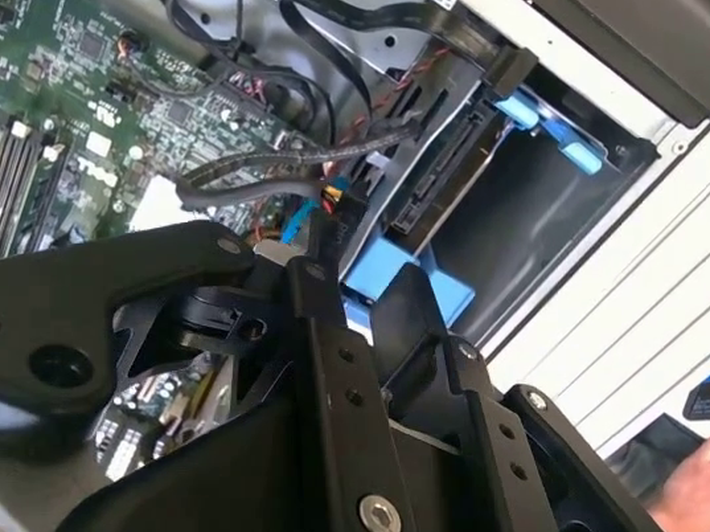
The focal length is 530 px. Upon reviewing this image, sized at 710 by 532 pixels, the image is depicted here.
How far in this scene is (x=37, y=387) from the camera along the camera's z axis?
6.3cm

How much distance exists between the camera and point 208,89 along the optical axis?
312mm

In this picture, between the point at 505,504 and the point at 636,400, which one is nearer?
the point at 505,504

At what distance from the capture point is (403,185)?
21.6cm

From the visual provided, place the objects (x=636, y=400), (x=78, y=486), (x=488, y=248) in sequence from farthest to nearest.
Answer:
(x=636, y=400) > (x=488, y=248) > (x=78, y=486)

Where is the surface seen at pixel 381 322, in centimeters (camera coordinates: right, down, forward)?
(0.8, 1.7, 15.7)

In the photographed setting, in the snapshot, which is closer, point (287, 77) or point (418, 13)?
point (418, 13)

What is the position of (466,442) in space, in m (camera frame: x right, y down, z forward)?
(0.021, 0.033, 0.097)

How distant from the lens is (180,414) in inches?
16.30

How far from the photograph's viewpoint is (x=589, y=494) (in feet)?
0.327

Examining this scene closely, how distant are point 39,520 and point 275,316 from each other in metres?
0.060

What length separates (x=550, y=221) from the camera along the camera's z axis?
0.236 meters

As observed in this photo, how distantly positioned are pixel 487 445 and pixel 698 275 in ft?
1.264

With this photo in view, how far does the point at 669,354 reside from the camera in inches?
16.95

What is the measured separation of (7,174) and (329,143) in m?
0.204

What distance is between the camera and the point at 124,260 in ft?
0.301

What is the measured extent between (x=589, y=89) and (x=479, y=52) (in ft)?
0.159
